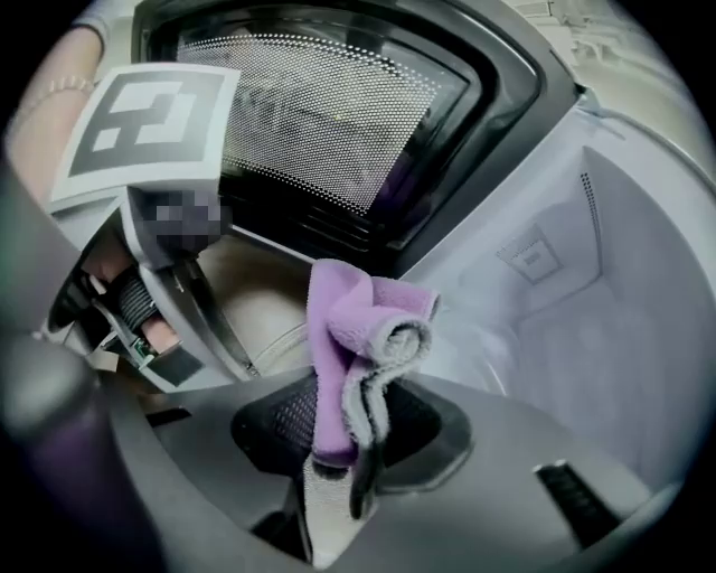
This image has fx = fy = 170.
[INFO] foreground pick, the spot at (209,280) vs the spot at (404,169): The spot at (404,169)
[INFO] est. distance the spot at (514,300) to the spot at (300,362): 307 millimetres
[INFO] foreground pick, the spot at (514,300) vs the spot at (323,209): The spot at (323,209)
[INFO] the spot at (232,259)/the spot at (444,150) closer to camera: The spot at (444,150)
